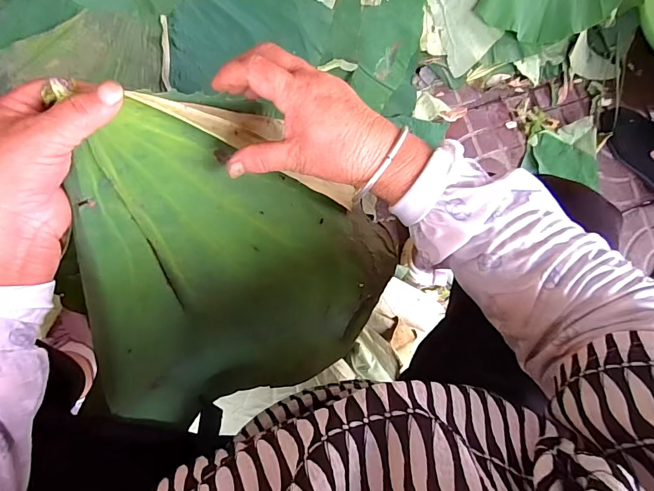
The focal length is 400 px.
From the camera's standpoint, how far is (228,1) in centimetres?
64.4

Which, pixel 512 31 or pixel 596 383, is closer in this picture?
pixel 596 383

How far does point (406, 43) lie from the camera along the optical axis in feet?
2.438

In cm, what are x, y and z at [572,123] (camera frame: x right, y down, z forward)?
(50.1, -24.9, 82.2)

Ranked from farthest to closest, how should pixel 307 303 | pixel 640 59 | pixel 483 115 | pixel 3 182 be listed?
1. pixel 640 59
2. pixel 483 115
3. pixel 307 303
4. pixel 3 182

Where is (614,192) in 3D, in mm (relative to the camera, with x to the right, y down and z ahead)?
(607, -112, 854)

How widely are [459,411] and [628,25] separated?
1.004m

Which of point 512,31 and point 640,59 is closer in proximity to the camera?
point 512,31

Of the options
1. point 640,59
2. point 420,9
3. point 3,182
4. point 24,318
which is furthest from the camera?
point 640,59

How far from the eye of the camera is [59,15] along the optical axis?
632mm

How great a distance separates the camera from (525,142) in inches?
32.17

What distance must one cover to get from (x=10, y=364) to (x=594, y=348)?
1.120ft

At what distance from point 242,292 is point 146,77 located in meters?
0.458

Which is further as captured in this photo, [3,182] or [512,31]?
[512,31]

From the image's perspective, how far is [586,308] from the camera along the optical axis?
256 millimetres

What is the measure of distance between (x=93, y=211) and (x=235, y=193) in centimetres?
9.6

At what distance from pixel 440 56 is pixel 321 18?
0.862 feet

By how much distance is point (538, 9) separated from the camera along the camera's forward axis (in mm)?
780

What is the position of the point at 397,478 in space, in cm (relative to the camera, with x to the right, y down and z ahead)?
(3.3, 11.0, 18.9)

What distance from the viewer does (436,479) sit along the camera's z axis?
0.587 ft

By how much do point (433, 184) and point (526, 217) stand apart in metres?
0.064

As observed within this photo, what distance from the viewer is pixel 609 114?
2.730 ft

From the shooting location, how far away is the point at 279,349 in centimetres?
38.9
